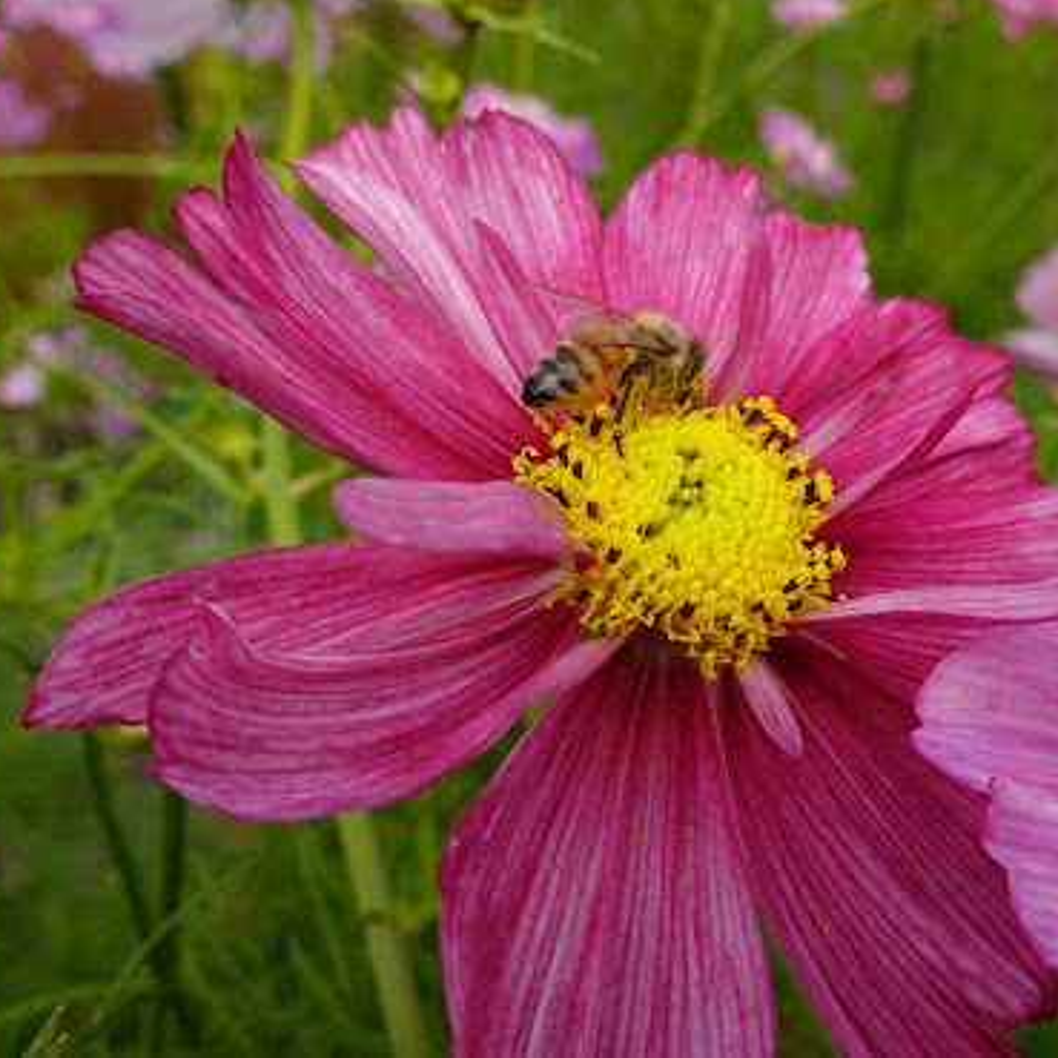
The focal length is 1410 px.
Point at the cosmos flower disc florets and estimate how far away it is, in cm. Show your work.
Position in the image: (689, 523)
Opposite edges: (529, 451), (830, 594)
Span in pixels = √((830 − 529)² + (594 − 451)²) = 333 px
Actual span ≈ 1.9 cm
Depth = focal length × actual span / span in pixels = 1410 × 1.9 / 333 = 8.0 cm
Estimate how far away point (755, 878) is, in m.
0.073
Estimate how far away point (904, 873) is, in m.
0.072
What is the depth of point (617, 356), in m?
0.087
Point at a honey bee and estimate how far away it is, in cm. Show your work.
Position in the image: (612, 359)
Opposite edges: (529, 374), (703, 345)
Span in pixels = √((703 − 529)² + (374 − 345)²) = 176 px
Actual span ≈ 1.1 cm
Depth = focal length × actual span / span in pixels = 1410 × 1.1 / 176 = 8.8 cm
